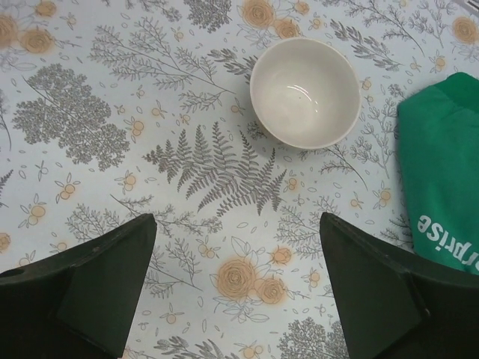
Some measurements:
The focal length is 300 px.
Q: Does the extended centerline of the gripper come within 0.05 m of the cream bowl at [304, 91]? Write 1 for yes and 0 for no.
A: 0
Q: how far forward along the tool axis is the cream bowl relative to the finger tips
A: Approx. 0.227 m
Q: Compute the lateral displacement of the painted flower at [235, 273] from the center of the fingertips.
A: Left 0.004 m
Q: Measured only along the gripper's pointing direction, how far away from the fingertips is the painted flower at [235, 273]?
A: Approx. 0.046 m
